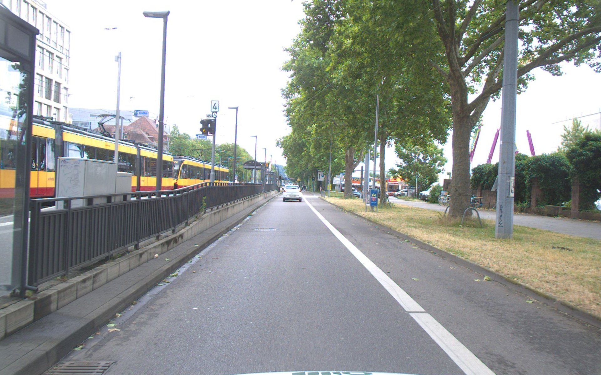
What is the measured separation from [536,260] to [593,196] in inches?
777

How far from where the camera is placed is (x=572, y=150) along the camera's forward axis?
27529 mm

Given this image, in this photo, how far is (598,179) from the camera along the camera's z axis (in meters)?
26.5

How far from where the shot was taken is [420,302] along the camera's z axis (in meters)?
6.74

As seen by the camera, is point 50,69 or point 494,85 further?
point 50,69

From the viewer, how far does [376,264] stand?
33.0 feet

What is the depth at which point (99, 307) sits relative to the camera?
227 inches

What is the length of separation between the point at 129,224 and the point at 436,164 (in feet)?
231

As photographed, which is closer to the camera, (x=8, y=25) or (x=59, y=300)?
(x=8, y=25)

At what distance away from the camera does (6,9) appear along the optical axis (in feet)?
14.4

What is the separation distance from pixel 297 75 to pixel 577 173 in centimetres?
1817

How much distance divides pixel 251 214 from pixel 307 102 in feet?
35.6

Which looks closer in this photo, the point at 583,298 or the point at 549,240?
the point at 583,298

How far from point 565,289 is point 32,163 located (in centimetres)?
696

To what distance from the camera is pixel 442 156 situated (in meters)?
79.4

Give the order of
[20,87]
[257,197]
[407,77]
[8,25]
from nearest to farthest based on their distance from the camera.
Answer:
[8,25] < [20,87] < [407,77] < [257,197]

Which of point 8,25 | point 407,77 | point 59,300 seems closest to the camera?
point 8,25

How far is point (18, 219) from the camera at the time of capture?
16.0 ft

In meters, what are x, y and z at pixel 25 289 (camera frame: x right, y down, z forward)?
(-2.77, 0.99, 5.00)

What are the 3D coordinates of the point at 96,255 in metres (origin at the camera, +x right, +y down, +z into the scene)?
(-2.84, 0.92, 6.87)

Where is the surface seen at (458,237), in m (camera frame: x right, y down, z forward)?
(4.39, 1.47, 14.53)

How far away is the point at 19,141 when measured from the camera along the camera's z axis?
4872mm

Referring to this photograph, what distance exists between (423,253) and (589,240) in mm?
6491
